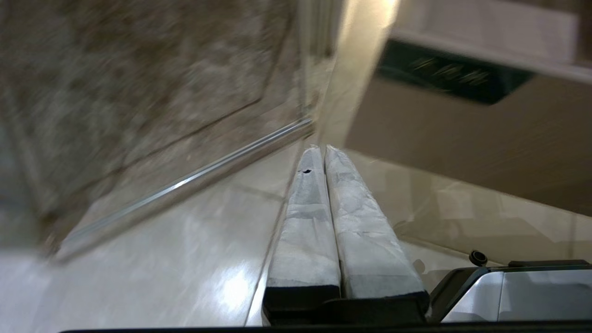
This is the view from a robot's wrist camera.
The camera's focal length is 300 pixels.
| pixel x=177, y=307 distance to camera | 55.3 centimetres |
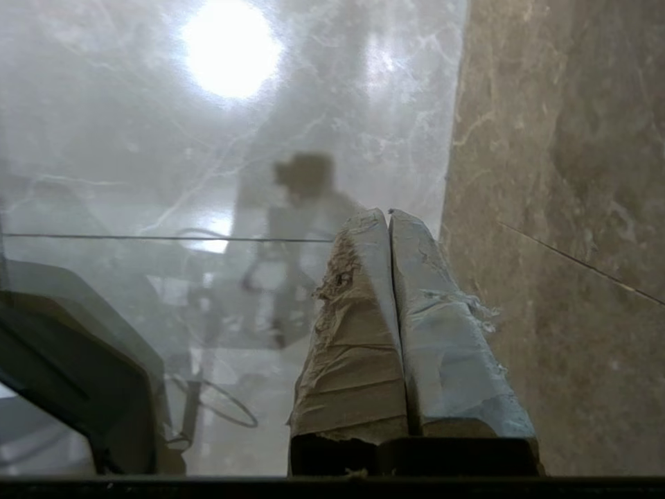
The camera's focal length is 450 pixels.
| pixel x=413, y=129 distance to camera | 55.5 centimetres |
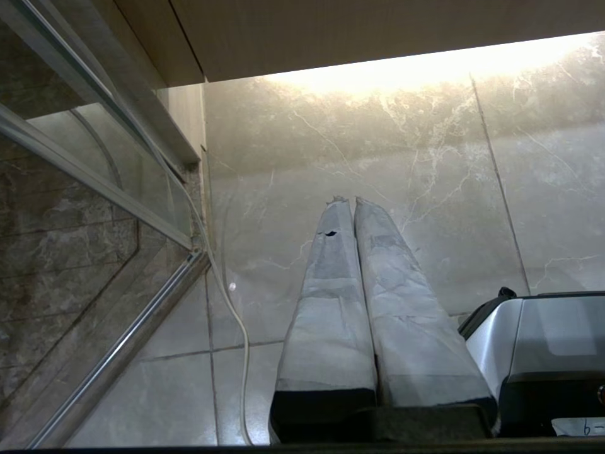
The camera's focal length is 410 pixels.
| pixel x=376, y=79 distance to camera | 80.3 centimetres |
